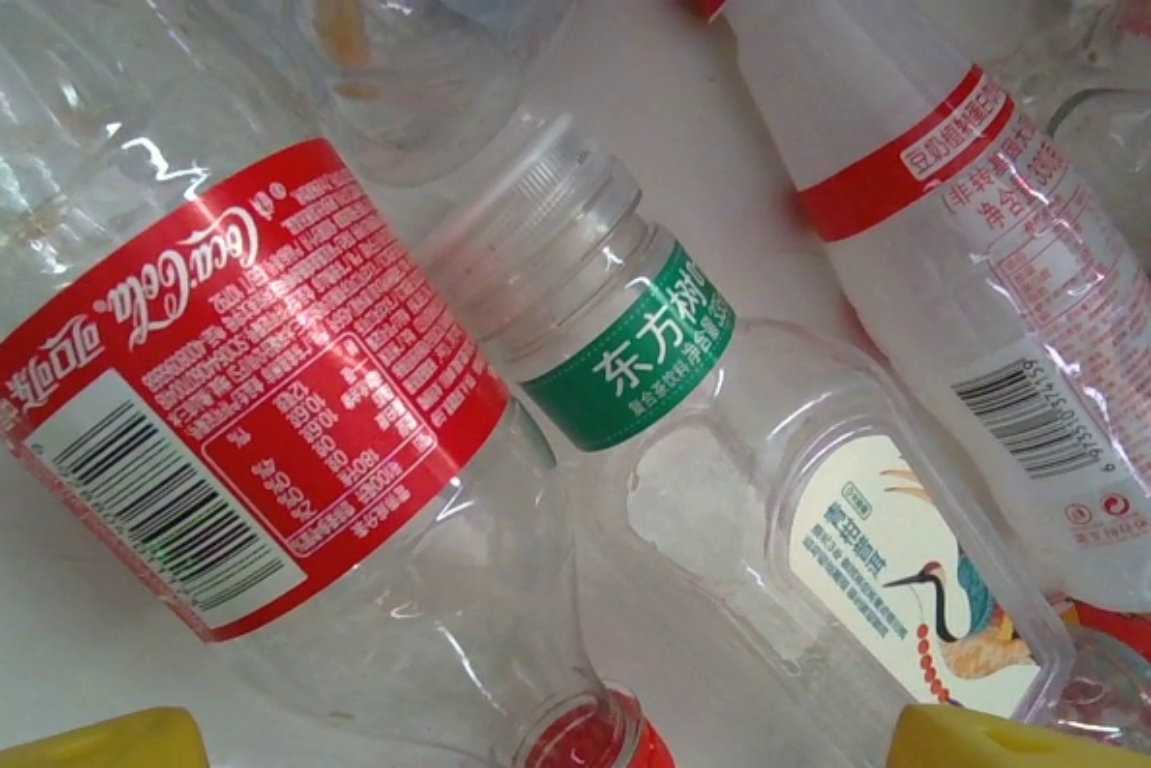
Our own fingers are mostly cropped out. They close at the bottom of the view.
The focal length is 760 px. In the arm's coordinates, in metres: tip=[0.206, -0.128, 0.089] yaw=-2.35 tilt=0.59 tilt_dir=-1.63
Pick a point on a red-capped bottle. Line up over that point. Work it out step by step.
Red-capped bottle: pixel (318, 426)
Going straight down, the gripper lands at: (469, 681)
Error right in the image ≈ -0.022 m
Error up in the image ≈ 0.040 m
Image right, in the arm's axes = (cos(yaw), sin(yaw)) = (cos(-2.35), sin(-2.35)) = (-0.703, -0.711)
Image up, in the arm's axes = (-sin(yaw), cos(yaw)) = (0.711, -0.703)
Move = error right × image right + error up × image up = -0.022 × (-0.703, -0.711) + 0.040 × (0.711, -0.703) = (0.044, -0.012) m
Goal = tip + move = (0.206, -0.128) + (0.044, -0.012) = (0.250, -0.140) m
Length of the move = √(0.044² + (-0.012)²) = 0.046 m
Lined up already (within 0.02 m)? 0.046 ≥ 0.02, so no
